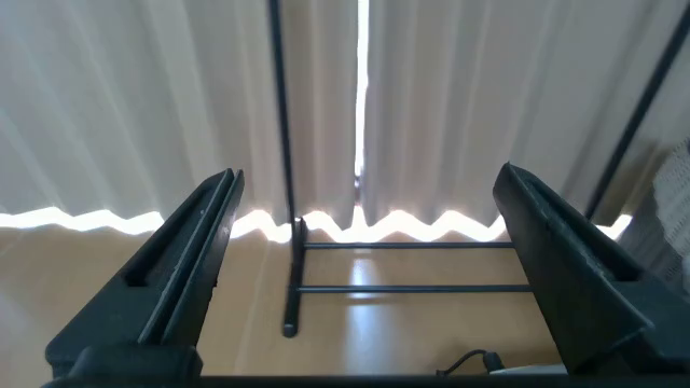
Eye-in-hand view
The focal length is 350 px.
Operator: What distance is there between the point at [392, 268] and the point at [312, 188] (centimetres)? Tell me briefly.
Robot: roughly 34.9 cm
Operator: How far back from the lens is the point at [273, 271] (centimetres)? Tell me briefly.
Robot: The point at [273, 271] sits about 101.7 cm away.
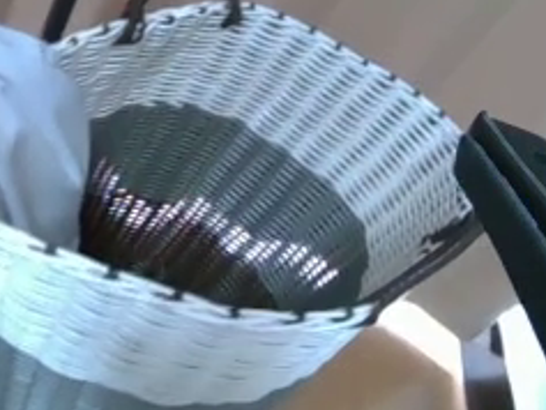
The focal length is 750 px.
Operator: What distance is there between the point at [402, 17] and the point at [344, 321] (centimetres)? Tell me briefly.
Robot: roughly 51.4 cm
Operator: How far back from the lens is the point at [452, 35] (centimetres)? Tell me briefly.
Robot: The point at [452, 35] sits about 93.1 cm away.
